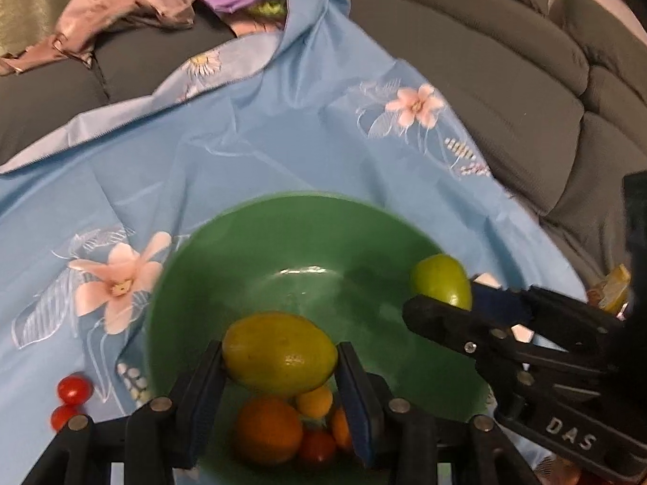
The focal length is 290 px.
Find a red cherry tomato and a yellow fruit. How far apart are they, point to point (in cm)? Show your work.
Red cherry tomato: pixel (73, 388), depth ≈ 16.6 cm
Yellow fruit: pixel (273, 352), depth ≈ 9.9 cm
Gap in the image plane ≈ 16.8 cm
Depth gap = 16.6 - 9.9 = 6.7 cm
Distance = √(gap in the image plane² + depth gap²) = √(16.8² + 6.7²) = 18.1 cm
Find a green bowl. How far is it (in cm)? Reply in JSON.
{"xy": [334, 260], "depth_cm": 24.4}
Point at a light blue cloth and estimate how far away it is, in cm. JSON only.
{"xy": [231, 144], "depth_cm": 37.8}
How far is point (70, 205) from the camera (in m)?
0.292
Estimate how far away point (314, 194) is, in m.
0.212
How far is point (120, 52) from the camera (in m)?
0.327
